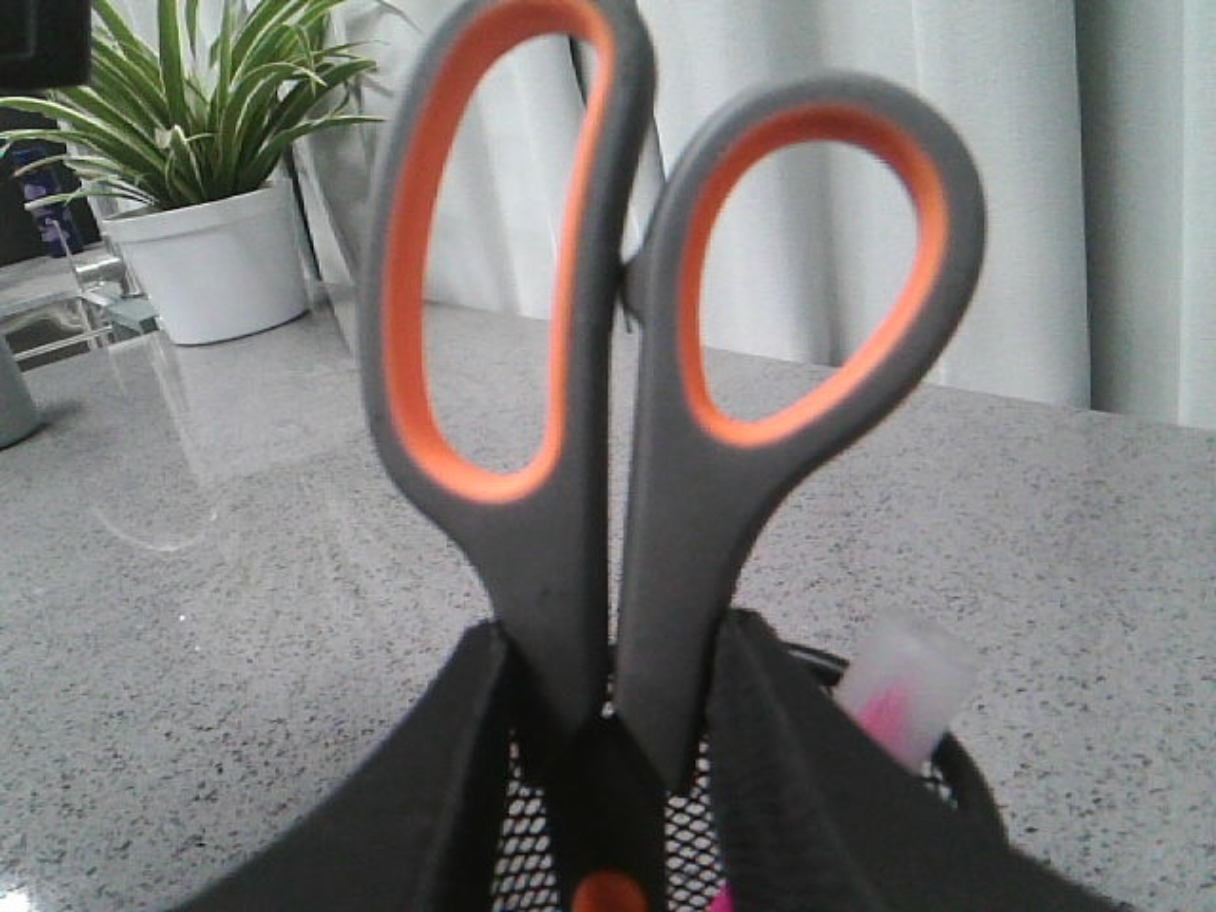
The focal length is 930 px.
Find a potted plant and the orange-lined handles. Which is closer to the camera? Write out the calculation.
Potted plant: pixel (208, 208), depth ≈ 85.2 cm
Orange-lined handles: pixel (569, 475), depth ≈ 9.7 cm
Depths: 9.7 < 85.2
Answer: orange-lined handles
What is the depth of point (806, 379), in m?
0.55
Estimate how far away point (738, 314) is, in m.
0.61
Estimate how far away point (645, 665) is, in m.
0.10
